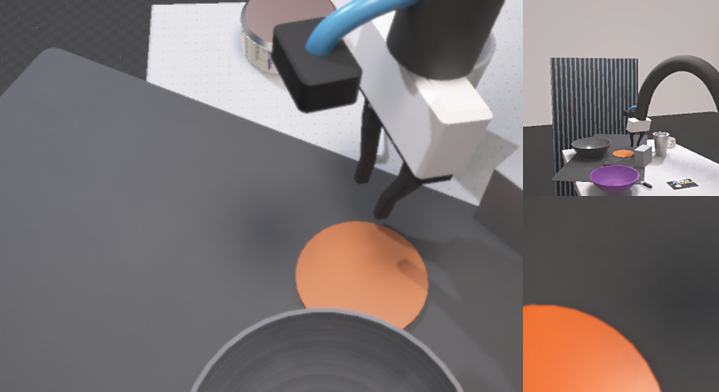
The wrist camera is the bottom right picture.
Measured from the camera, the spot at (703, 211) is 160mm away.
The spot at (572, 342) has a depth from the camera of 156mm.
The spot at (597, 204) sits 167mm from the camera.
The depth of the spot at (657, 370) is 154mm.
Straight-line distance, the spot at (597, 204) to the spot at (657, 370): 66mm.
